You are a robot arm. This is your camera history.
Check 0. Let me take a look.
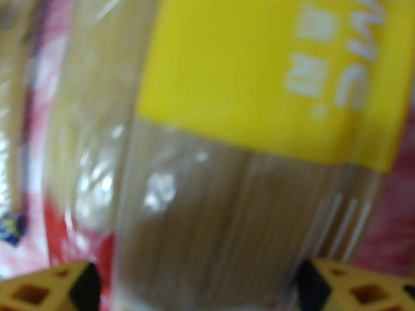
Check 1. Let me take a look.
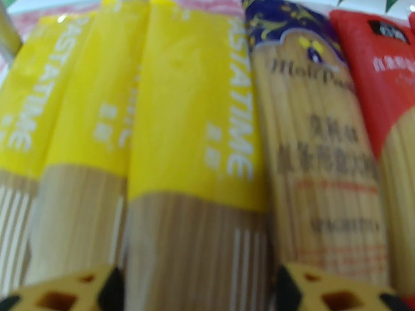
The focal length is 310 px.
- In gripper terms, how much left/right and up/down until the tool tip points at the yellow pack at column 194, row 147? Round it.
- Left 0 centimeters; up 1 centimeter
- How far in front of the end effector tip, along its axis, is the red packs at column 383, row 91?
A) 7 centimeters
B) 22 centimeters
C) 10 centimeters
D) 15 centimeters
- C) 10 centimeters
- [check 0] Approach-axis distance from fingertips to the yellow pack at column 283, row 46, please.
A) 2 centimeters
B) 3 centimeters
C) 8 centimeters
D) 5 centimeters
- A) 2 centimeters
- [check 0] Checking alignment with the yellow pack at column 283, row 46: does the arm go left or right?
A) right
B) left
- A) right
